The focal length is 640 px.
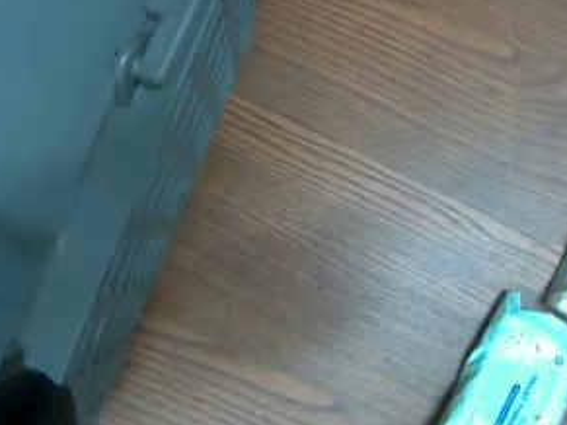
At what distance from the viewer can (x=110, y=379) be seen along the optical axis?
1.405 ft

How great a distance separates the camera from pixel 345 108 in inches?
17.73

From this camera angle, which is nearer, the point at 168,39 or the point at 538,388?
the point at 168,39

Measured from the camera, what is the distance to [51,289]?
196 millimetres

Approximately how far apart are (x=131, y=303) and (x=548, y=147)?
30.2cm

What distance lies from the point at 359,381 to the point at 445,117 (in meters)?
0.196

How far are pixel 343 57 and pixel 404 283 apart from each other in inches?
6.60

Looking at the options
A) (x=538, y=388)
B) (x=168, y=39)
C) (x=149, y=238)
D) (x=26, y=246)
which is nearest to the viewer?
(x=168, y=39)

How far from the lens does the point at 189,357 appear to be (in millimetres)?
448

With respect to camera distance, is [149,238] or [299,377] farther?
[299,377]

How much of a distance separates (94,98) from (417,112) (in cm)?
22.2

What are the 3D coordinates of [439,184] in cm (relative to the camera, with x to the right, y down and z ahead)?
(11.2, -2.0, 44.4)

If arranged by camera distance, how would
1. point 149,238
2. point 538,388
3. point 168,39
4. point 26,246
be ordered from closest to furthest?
1. point 168,39
2. point 149,238
3. point 538,388
4. point 26,246

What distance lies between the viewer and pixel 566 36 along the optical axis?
443 millimetres

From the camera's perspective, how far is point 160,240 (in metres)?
0.398

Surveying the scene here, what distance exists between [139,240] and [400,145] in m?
0.207

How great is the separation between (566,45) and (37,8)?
374 mm

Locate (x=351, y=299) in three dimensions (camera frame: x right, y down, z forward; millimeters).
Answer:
(49, 60, 443)

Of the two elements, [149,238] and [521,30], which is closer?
[149,238]

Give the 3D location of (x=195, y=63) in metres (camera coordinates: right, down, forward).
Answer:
(-0.038, -0.067, 0.288)

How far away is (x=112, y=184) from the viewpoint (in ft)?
0.639

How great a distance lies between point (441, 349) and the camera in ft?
1.436

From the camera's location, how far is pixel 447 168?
1.456 feet
